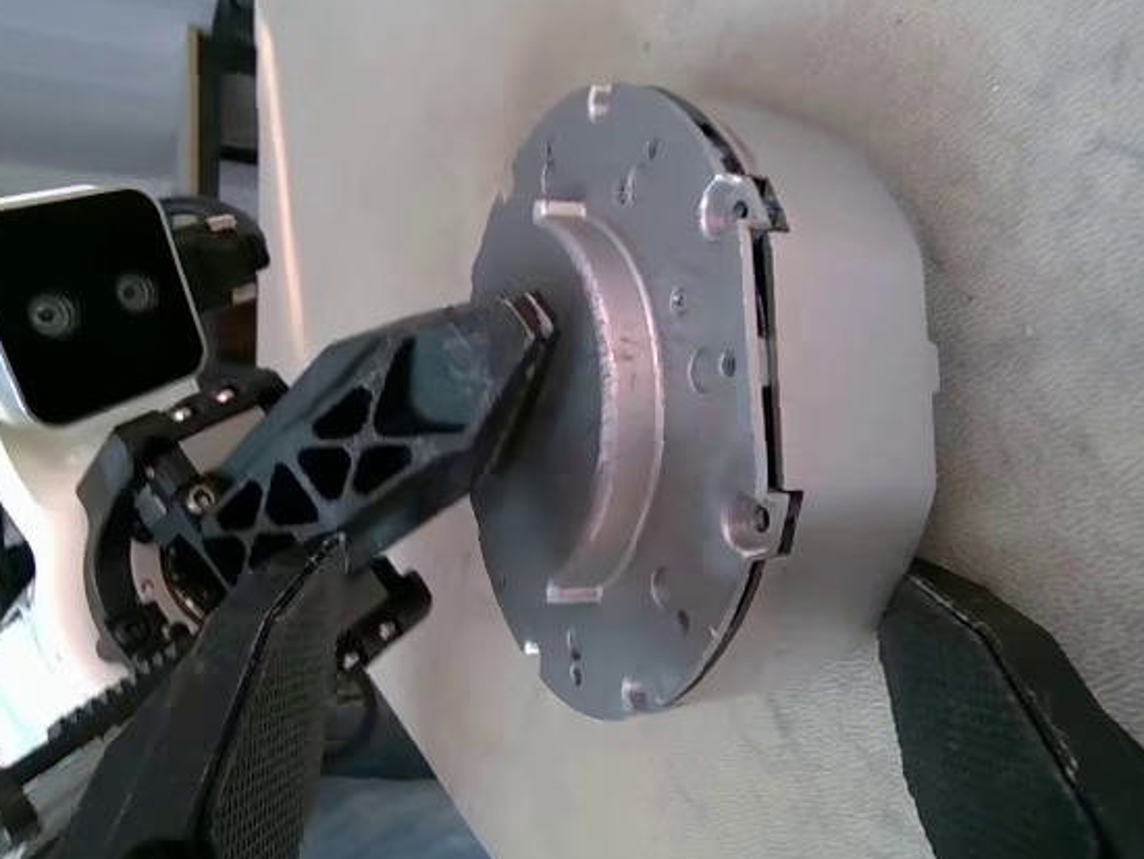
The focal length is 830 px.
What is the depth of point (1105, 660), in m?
0.09
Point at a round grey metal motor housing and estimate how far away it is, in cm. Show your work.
Position in the image: (708, 498)
Edges: (705, 102), (705, 691)
Size in pixels = 691 - 102 = 589 px
True size: about 6.9 cm
Depth = focal length * true size / size in pixels = 830 * 6.9 / 589 = 9.7 cm
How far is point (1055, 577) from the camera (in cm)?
9.0
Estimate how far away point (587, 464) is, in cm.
10.8
